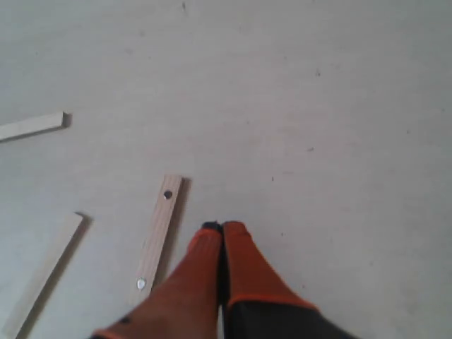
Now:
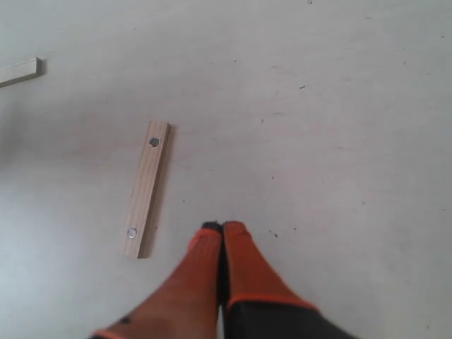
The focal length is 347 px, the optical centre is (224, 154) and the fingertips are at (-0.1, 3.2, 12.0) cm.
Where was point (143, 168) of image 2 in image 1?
[156, 219]
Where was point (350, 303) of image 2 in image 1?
out of view
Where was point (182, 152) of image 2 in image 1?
[194, 206]
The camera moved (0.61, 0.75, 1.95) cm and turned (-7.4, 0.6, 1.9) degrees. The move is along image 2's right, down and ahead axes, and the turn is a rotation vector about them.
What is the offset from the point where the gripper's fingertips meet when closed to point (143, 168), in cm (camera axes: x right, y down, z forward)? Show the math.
Match in image 1: (156, 219)
Lens distortion: small
Corrected for the turn = (156, 219) rotated by (7.4, -0.6, -1.9) degrees = (155, 176)
Shift in x = 155 - 143 = 12 px
Pixels from centre = 155 - 224 = -69 px
Depth = (focal length × move right - pixels from centre × move ahead) / shift = (347 × 0.61 - (-69) × 1.95) / 12 = (211.67 - (-134.55)) / 12 = 346.22 / 12 = 28.9 cm
Right of the camera = (x - centre x) × depth / focal length = (143 - 224) × 28.9 / 347 = -6.7 cm
Down from the camera = (y - centre y) × depth / focal length = (168 - 154) × 28.9 / 347 = 1.2 cm
From the fingertips = (right, down, depth) - fingertips = (-6.7, 1.2, 28.9) - (-0.1, 3.2, 12.0) = (-6.6, -2.0, 16.9) cm
If I closed now, would that point be between the fingertips? no
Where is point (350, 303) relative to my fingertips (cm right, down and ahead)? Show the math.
Match in image 1: out of view, so can't triangulate
Estimated depth ≈ 22.9 cm
Right of the camera ≈ 8.2 cm
Down from the camera ≈ 9.7 cm
From the fingertips = (right, down, depth) - fingertips = (8.2, 9.7, 22.9) - (-0.1, 3.2, 12.0) = (8.3, 6.5, 10.9) cm
If I closed now, would that point be between the fingertips? no
